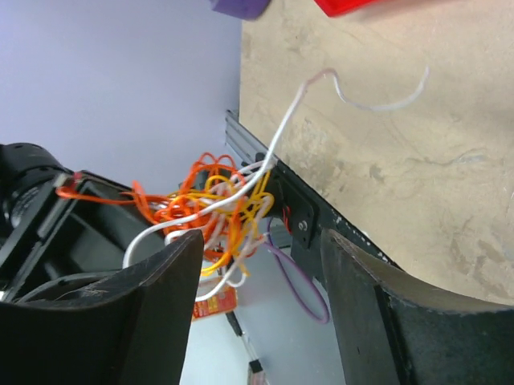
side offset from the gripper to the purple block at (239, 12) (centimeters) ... left 3.6
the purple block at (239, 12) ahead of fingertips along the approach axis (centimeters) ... 44.3
